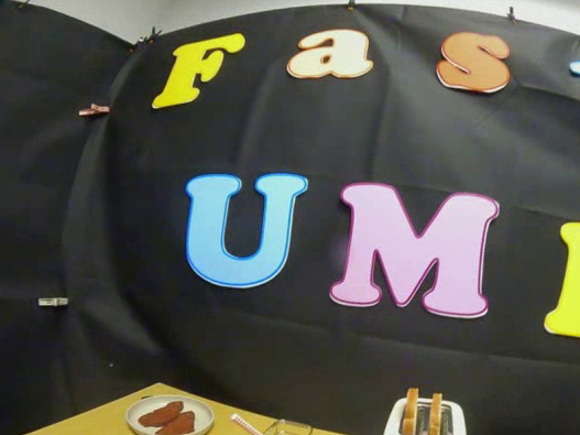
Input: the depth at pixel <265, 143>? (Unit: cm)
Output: 89.4 cm.
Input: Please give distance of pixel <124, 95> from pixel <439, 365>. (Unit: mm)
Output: 1408 mm.
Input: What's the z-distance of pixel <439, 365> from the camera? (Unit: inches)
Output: 25.3 in.
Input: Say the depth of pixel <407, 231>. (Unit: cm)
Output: 72.2 cm.
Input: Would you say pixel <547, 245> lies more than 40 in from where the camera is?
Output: No.
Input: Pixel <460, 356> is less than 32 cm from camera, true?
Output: No.
